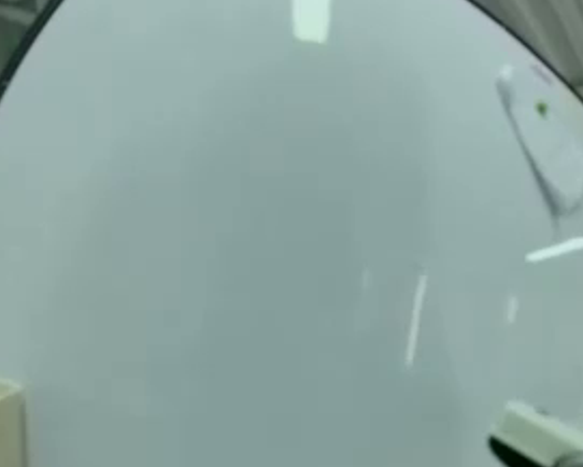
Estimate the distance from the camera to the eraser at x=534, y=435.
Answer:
Roughly 106 millimeters
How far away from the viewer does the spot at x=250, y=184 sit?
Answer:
Roughly 376 millimeters
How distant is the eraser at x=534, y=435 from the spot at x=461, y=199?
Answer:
Roughly 381 millimeters
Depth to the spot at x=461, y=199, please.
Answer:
Roughly 433 millimeters
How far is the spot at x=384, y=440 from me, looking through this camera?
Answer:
Roughly 324 millimeters
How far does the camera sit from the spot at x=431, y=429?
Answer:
Roughly 337 millimeters
